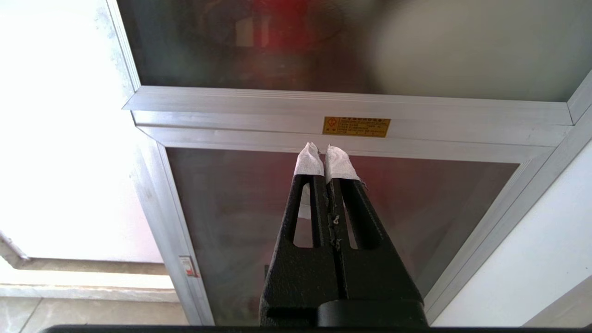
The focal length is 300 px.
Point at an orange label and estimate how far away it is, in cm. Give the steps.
Location: (356, 127)
Edges: (323, 125), (388, 128)
Size in pixels = √((388 − 323)² + (128 − 125)²) = 65 px
True size ≈ 8.7 cm
Depth = focal length × true size / size in pixels = 300 × 8.7 / 65 = 40.2 cm
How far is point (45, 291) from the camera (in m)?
1.043
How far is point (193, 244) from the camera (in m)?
0.588
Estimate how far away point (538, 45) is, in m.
0.334
